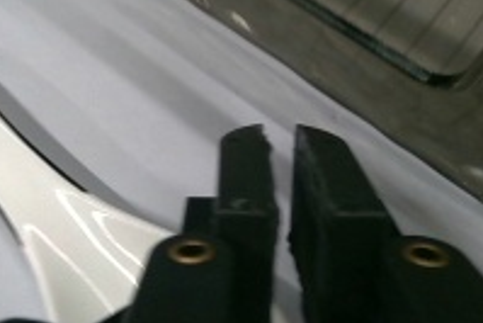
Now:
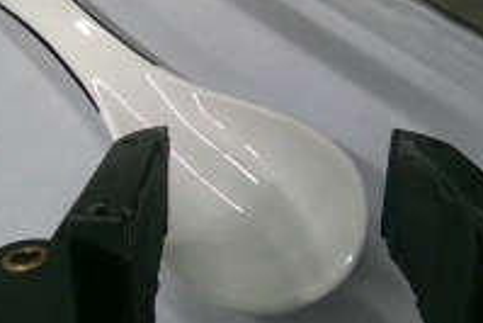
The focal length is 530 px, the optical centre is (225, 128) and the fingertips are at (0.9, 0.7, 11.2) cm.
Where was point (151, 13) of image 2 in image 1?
[84, 118]
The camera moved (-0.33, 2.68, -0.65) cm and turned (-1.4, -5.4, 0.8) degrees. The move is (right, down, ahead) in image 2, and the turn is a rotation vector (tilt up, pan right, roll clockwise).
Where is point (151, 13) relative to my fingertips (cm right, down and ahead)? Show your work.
In image 1: (84, 118)
Lens distortion: small
With the camera's turn undone = (84, 118) rotated by (1.4, 5.4, -0.8) degrees = (136, 107)
Shift in y = 107 − 13 = 94 px
Pixels from centre = 107 − 128 = -21 px
Depth = (focal length × move down − pixels from centre × move ahead) ÷ shift = (530 × 2.68 − (-21) × (-0.65)) ÷ 94 = (1420.4 − 13.65) ÷ 94 = 1406.75 ÷ 94 = 15.0 cm
Right of the camera = (x − centre x) × depth ÷ focal length = (151 − 225) × 15.0 ÷ 530 = -2.1 cm
Down from the camera = (y − centre y) × depth ÷ focal length = (13 − 128) × 15.0 ÷ 530 = -3.3 cm
Offset = (right, down, depth) − fingertips = (-2.1, -3.3, 15.0) − (0.9, 0.7, 11.2) = (-3.0, -4.0, 3.8) cm
Between the fingers? no
